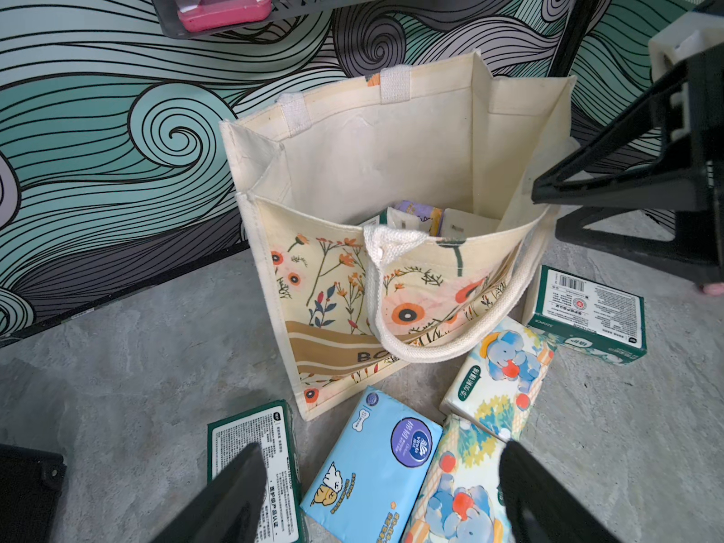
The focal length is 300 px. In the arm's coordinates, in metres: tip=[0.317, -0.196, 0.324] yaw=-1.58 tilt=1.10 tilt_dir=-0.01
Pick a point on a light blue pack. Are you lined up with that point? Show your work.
Light blue pack: pixel (372, 469)
Where the gripper would land if lowered straight down: (385, 495)
Error right in the image ≈ -0.014 m
Error up in the image ≈ 0.021 m
Image right, in the arm's axes = (cos(yaw), sin(yaw)) = (cos(-1.58), sin(-1.58)) = (-0.009, -1.000)
Image up, in the arm's axes = (-sin(yaw), cos(yaw)) = (1.000, -0.009)
Move = error right × image right + error up × image up = -0.014 × (-0.009, -1.000) + 0.021 × (1.000, -0.009) = (0.021, 0.014) m
Goal = tip + move = (0.317, -0.196) + (0.021, 0.014) = (0.338, -0.182) m
Distance to move = √(0.021² + 0.014²) = 0.025 m
Lined up (within 0.02 m)? 0.025 ≥ 0.02, so no
